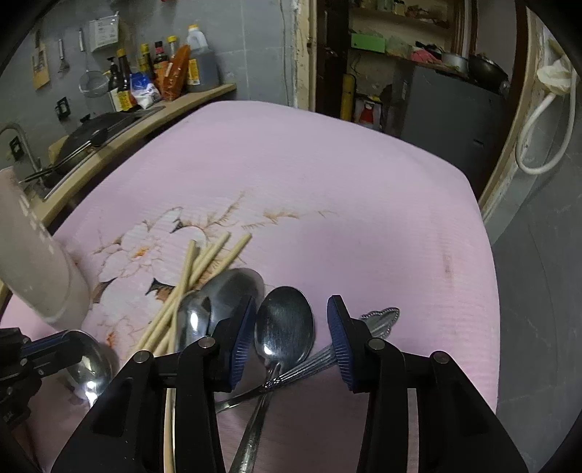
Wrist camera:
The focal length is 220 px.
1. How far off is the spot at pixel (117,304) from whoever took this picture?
about 123 mm
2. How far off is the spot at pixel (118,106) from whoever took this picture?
about 529 mm
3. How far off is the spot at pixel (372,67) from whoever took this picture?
about 1247 mm
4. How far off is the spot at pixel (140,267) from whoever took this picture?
about 143 mm
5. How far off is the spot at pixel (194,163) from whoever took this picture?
about 226 mm
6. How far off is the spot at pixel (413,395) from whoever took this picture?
about 86 mm
